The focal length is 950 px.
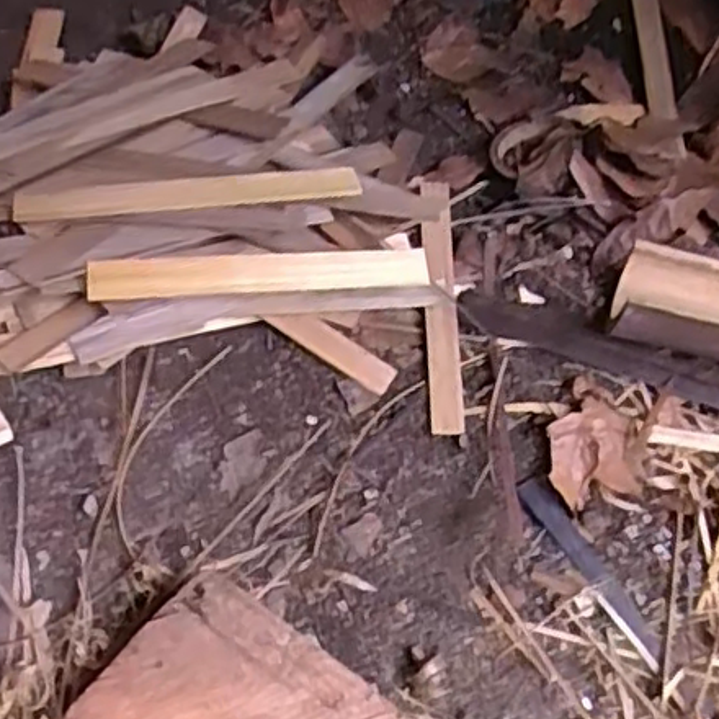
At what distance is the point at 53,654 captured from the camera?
57.0 centimetres

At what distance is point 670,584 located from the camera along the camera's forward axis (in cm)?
59.0

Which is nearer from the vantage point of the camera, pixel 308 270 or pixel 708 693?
pixel 708 693

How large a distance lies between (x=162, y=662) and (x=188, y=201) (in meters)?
0.309

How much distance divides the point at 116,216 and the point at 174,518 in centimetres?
20.7

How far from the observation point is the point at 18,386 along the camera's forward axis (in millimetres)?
653

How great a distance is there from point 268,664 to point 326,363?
8.99 inches

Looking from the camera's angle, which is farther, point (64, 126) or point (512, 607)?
point (64, 126)

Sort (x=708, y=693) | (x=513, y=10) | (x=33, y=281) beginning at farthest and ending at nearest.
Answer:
(x=513, y=10)
(x=33, y=281)
(x=708, y=693)

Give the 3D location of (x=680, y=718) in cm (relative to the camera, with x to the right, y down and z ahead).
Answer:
(18.7, 20.9, 54.6)

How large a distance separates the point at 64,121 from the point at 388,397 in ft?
0.995

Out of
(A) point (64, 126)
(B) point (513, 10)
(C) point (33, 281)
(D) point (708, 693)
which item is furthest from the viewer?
(B) point (513, 10)

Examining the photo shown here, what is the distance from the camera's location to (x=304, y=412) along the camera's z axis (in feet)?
2.154

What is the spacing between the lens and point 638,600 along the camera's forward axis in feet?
1.918

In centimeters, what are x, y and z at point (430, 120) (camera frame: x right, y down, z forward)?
(6.0, -20.3, 81.8)

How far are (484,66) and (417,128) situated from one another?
0.275ft

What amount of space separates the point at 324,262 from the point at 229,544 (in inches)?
7.88

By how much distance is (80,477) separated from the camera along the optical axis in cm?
63.3

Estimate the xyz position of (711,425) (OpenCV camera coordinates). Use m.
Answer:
(0.239, 0.045, 0.646)

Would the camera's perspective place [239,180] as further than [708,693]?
Yes

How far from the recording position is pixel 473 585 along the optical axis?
0.592 metres

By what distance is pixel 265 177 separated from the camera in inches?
25.93

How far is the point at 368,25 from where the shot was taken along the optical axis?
85.8 cm
